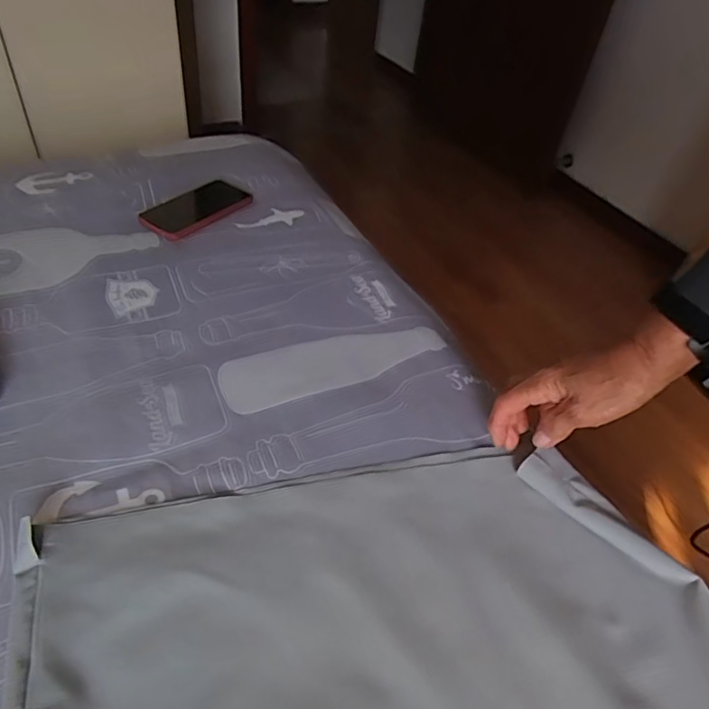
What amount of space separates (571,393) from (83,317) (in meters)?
0.508

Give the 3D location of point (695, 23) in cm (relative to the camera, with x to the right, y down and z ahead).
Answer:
(89.8, -86.7, 158.8)

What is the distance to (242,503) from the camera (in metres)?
0.461

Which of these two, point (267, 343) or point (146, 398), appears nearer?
point (146, 398)

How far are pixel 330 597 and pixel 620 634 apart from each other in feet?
0.724

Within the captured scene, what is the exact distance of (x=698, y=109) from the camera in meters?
1.698

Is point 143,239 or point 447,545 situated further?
point 143,239

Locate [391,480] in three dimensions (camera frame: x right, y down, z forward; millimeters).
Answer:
(33, 119, 496)

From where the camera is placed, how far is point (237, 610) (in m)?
0.394

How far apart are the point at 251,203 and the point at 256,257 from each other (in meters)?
0.131

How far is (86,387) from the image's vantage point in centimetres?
53.9

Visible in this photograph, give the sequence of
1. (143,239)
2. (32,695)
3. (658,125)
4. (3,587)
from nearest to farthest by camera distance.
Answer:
(32,695) → (3,587) → (143,239) → (658,125)

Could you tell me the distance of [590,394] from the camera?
17.40 inches

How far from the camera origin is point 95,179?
0.814 meters

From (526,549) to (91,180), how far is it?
771 mm

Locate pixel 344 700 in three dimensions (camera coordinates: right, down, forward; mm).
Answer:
(-7, 241, 355)

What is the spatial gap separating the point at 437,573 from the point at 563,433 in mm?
164

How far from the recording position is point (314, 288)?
0.686 meters

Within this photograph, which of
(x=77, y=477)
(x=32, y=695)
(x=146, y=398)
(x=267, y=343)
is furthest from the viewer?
(x=267, y=343)

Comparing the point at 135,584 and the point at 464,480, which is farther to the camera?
the point at 464,480

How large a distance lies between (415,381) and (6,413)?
1.346 ft

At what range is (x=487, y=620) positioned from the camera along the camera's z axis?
15.71 inches

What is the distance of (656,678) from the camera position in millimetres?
381
